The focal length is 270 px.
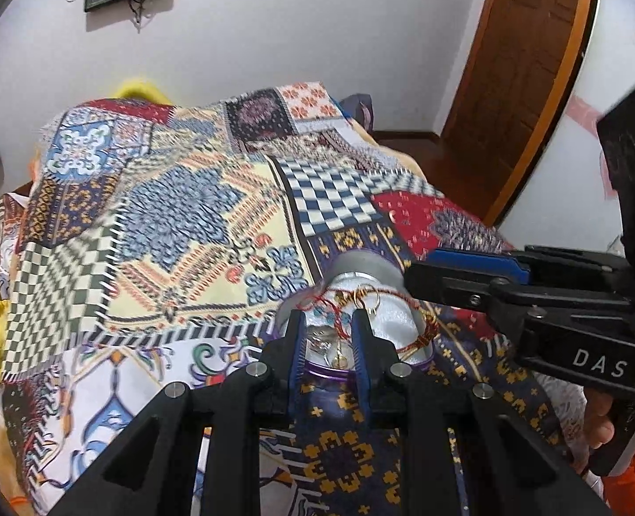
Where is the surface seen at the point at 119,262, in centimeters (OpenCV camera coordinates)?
(-16.9, 0.5, 18.6)

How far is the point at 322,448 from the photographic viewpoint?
131mm

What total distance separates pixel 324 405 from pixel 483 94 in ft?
6.707

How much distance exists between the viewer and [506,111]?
1.237 metres

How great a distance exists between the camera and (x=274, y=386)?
78mm

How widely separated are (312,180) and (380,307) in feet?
0.559

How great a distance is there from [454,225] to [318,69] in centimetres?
133.6

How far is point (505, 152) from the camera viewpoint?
1.357 metres

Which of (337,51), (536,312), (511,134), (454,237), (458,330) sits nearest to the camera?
(536,312)

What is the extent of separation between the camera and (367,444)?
0.133m

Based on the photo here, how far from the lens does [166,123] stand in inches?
18.70

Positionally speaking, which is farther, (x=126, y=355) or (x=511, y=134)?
(x=511, y=134)

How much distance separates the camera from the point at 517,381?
151 millimetres

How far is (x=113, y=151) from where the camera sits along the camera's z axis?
0.348m

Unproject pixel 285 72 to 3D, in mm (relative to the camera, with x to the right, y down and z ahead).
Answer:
(-174, -938, 1134)

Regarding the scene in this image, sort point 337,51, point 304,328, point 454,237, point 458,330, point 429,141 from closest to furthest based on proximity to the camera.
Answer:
point 304,328, point 458,330, point 454,237, point 337,51, point 429,141

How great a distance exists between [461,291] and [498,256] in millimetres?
42

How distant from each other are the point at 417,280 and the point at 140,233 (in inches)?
8.96

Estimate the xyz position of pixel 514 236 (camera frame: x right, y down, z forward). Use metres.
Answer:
(0.886, -0.091, 0.983)

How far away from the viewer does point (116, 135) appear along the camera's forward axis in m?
0.352

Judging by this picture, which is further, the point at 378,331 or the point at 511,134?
the point at 511,134

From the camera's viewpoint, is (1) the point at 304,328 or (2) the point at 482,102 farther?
(2) the point at 482,102

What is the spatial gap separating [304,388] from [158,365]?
0.096 metres
